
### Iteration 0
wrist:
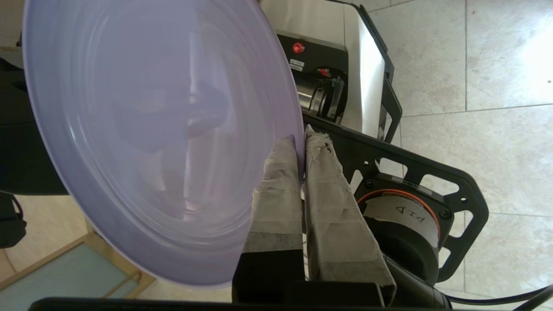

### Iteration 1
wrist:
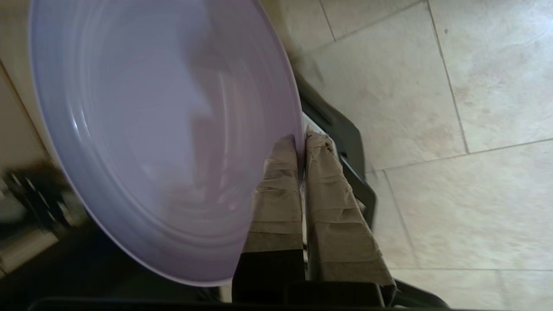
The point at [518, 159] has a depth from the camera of 55.7 centimeters.
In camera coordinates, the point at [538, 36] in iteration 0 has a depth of 67.6 centimeters.
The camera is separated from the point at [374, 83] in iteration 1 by 61.0 centimeters.
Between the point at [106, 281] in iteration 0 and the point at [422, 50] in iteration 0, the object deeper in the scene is the point at [106, 281] in iteration 0.
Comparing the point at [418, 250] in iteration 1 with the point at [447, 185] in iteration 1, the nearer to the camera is the point at [447, 185] in iteration 1.
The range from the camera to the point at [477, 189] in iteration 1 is 61.9 centimeters.
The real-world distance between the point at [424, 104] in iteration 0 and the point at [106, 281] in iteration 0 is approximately 223.2 centimeters.
